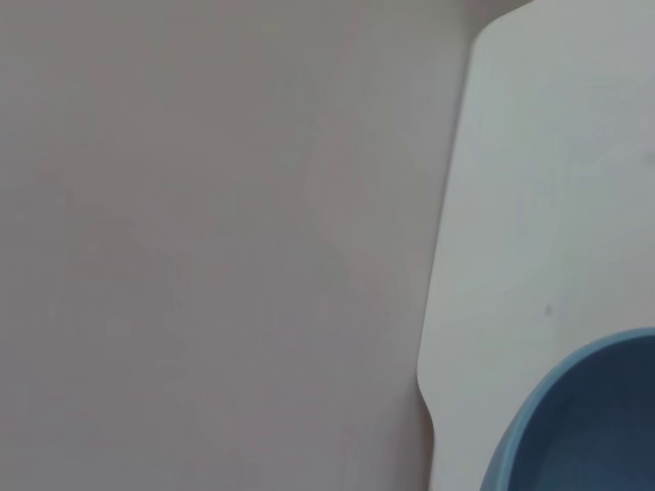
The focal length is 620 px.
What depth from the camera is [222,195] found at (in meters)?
0.35

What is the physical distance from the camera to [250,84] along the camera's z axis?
38.1 centimetres

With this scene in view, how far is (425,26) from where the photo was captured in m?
0.55

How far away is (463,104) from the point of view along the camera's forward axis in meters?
0.59

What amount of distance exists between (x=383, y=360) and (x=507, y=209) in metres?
0.15

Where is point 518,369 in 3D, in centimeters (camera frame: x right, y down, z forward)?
(12.7, 7.8, 40.3)

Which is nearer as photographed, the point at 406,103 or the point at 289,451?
the point at 289,451

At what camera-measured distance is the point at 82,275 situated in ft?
0.94

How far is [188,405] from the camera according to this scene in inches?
12.38

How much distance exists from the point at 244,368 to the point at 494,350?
0.18 meters

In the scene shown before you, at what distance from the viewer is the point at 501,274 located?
17.77 inches

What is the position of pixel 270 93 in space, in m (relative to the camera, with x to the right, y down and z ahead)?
(-0.031, -0.098, 0.394)

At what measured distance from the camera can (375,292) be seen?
44.0 cm

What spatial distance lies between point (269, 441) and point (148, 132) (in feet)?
0.59

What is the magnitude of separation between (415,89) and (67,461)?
15.37 inches

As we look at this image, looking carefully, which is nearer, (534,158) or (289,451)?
(289,451)

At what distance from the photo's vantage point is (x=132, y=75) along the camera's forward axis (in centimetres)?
32.0

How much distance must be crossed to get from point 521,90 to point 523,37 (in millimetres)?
71

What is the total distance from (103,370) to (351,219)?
0.21 meters

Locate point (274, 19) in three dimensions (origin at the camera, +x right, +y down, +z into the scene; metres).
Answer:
(-0.030, -0.148, 0.406)
